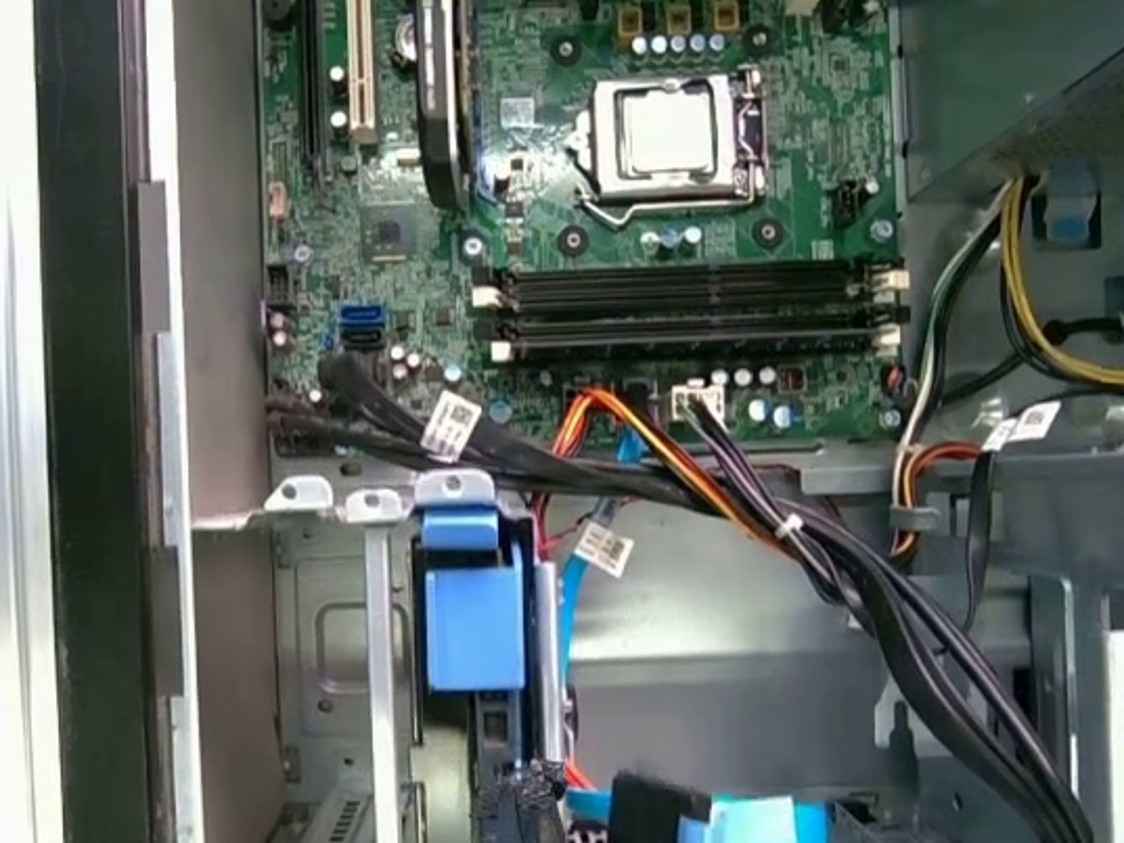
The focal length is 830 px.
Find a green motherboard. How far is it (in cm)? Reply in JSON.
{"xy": [354, 233], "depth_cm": 32.1}
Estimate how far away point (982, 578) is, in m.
0.25
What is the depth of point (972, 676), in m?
0.23
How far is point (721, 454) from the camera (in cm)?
27.1
